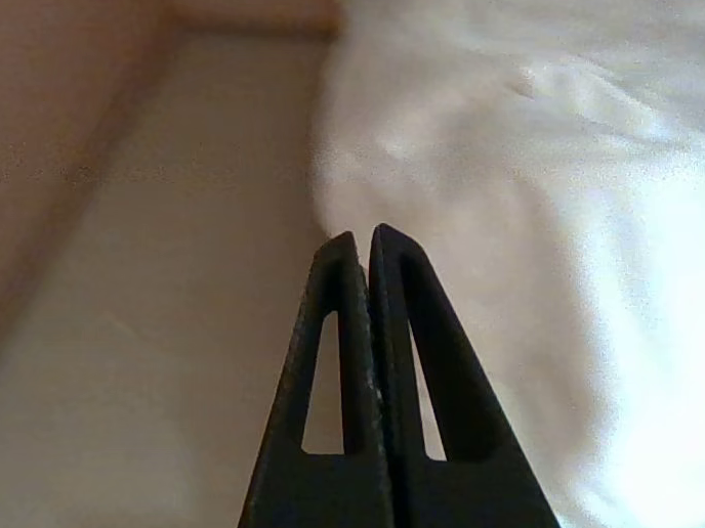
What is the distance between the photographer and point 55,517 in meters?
0.90

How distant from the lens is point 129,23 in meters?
1.82

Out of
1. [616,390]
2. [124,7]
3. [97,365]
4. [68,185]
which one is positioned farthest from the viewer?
[124,7]

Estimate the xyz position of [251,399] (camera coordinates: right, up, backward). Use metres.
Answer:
(-0.169, -0.228, -1.100)

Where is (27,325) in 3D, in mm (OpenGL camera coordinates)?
(-587, -112, -1160)

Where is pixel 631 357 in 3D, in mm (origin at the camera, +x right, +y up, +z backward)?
(153, -52, -376)

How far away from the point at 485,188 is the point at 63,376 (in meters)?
0.88

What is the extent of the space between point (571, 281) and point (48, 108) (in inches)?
49.17

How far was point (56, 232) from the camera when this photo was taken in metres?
1.34

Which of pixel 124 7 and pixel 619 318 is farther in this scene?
pixel 124 7

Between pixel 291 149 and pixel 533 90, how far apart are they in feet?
3.90

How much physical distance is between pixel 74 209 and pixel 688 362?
4.282 feet

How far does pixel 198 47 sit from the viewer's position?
2140mm

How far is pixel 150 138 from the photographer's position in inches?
65.23

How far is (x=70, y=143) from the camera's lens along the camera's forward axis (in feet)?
4.77

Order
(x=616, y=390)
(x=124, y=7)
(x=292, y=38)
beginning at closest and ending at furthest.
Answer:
(x=616, y=390) < (x=124, y=7) < (x=292, y=38)

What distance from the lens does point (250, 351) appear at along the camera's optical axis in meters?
1.18

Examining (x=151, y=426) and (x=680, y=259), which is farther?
(x=151, y=426)

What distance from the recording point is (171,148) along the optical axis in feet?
5.38

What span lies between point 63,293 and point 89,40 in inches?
24.71

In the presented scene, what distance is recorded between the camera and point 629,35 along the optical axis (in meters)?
0.92

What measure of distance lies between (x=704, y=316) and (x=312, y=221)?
1125 mm
